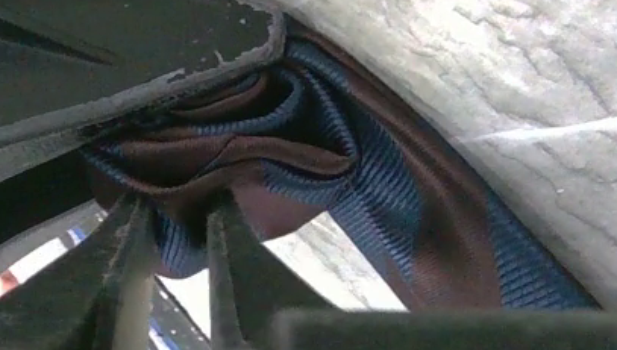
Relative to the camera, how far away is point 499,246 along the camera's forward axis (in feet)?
0.460

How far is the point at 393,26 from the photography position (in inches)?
5.13

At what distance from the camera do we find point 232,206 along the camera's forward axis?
0.126 meters

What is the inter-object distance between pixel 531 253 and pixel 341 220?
48 mm

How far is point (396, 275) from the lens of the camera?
0.168 metres

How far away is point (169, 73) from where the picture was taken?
0.418ft

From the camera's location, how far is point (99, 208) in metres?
0.161

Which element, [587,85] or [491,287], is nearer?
[587,85]

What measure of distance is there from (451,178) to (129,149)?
6.6 centimetres

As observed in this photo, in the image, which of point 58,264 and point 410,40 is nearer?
point 58,264

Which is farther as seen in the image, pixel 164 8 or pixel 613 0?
pixel 164 8

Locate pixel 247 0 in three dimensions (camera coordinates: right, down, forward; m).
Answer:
(-0.013, -0.038, 0.141)

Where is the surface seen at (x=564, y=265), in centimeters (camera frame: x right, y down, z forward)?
(5.0, 1.8, 14.1)

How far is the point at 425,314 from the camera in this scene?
0.036m

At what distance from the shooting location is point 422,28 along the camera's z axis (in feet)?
0.414

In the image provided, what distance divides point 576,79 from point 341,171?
54mm

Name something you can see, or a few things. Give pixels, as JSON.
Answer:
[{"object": "tie", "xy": [404, 196]}]

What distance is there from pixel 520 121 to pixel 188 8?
0.225 ft
